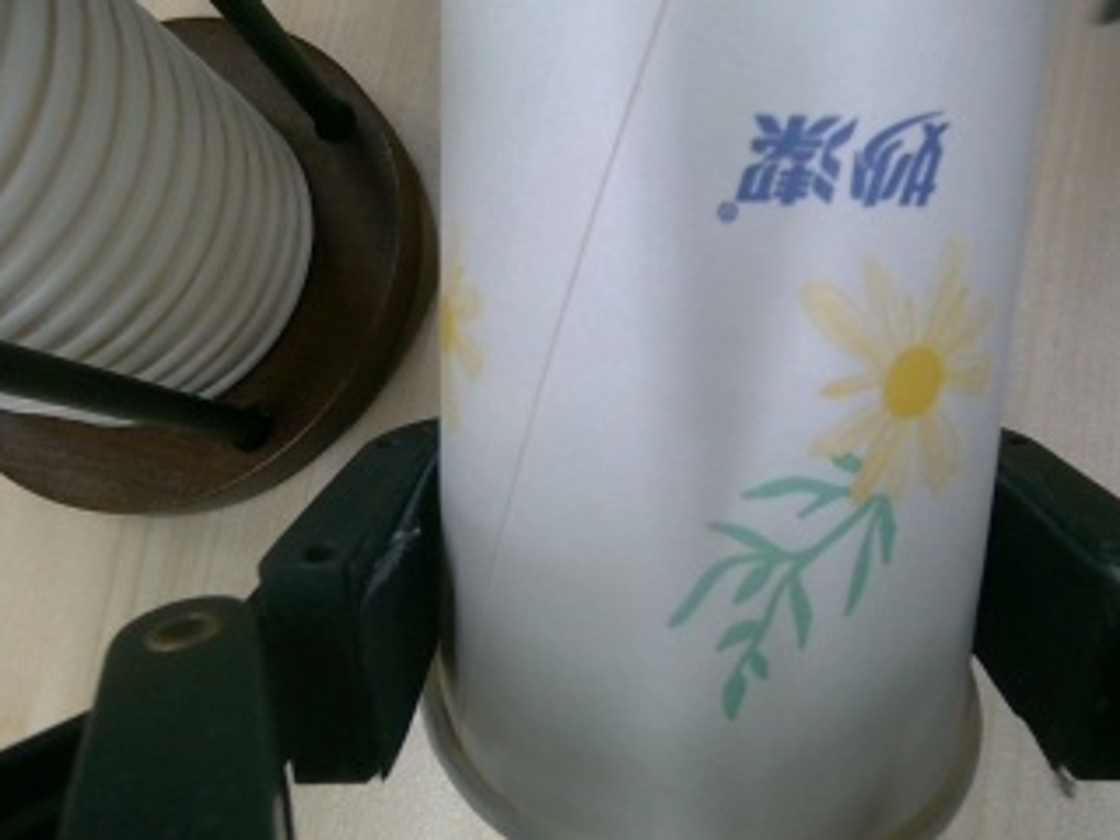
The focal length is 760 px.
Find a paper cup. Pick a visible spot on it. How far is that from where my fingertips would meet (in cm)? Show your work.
Where the fingertips would meet: pixel (684, 470), depth ≈ 11.4 cm
Paper cup: pixel (740, 166), depth ≈ 4.6 cm
Ahead = object depth − fingertip depth = 4.6 − 11.4 = -6.8 cm
Right of the fingertips ≈ -0.2 cm
Down from the fingertips ≈ -2.3 cm
Straight-line distance = √(ahead² + right² + down²) = √((-6.8)² + (-0.2)² + (-2.3)²) = 7.2 cm
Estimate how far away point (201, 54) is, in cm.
16.2
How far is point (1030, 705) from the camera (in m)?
0.068
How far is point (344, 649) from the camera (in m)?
0.062
